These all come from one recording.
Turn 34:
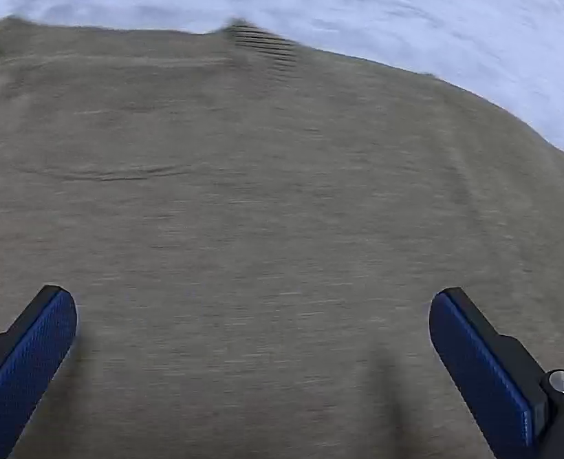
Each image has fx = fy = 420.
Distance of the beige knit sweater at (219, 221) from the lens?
0.158 m

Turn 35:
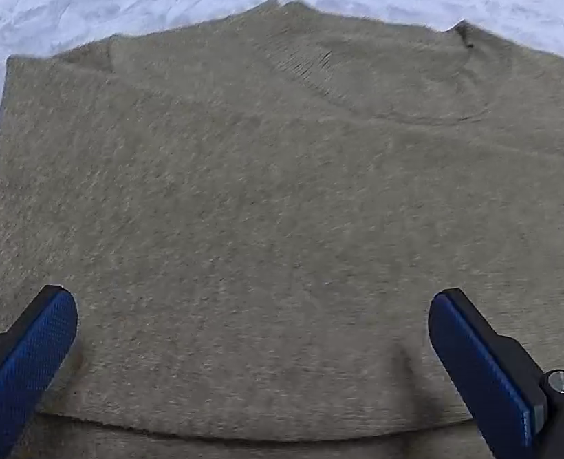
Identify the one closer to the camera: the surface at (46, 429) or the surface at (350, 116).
the surface at (46, 429)

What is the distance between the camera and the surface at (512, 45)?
0.243 m

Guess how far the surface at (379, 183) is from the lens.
0.178 m

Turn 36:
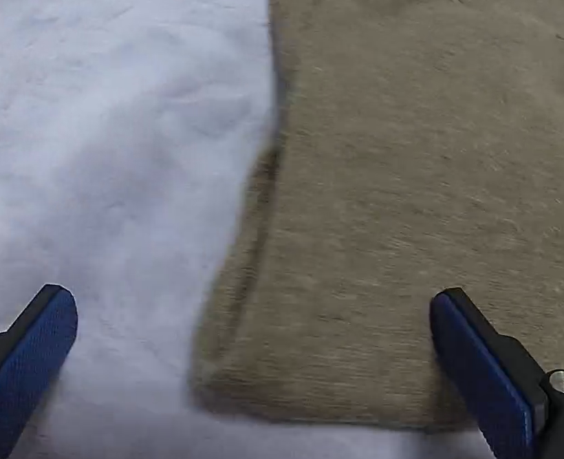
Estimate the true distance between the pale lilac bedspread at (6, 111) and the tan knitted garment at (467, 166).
0.160 m

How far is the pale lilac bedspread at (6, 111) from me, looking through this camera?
0.124 m

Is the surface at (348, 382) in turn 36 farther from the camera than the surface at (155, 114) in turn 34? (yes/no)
no

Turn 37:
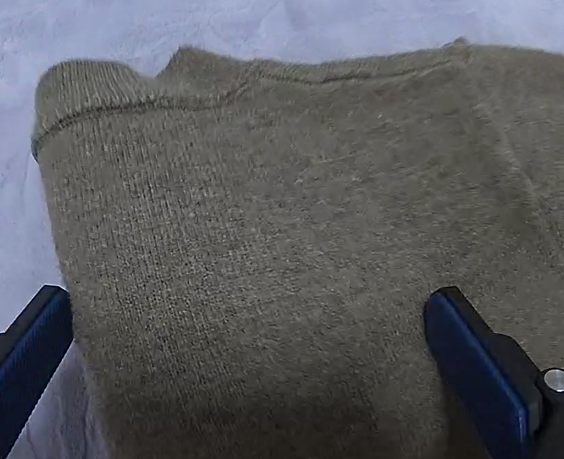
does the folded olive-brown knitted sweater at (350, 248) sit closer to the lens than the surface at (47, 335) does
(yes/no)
no

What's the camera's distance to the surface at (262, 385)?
0.099 m

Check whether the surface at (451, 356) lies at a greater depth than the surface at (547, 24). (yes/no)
no

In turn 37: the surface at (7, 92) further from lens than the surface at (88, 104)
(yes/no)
yes

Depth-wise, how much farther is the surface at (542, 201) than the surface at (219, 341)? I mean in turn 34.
0.048 m

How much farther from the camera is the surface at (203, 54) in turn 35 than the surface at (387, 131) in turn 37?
0.074 m

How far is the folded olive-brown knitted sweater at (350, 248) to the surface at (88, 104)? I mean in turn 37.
0.090 m

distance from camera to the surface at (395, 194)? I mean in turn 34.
0.177 m

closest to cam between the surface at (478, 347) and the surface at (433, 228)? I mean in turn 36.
the surface at (478, 347)

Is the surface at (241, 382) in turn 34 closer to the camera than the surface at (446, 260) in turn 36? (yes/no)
no

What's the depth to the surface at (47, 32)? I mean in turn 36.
0.143 m

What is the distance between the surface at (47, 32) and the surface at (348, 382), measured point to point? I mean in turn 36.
0.170 m

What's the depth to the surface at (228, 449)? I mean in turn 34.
0.128 m

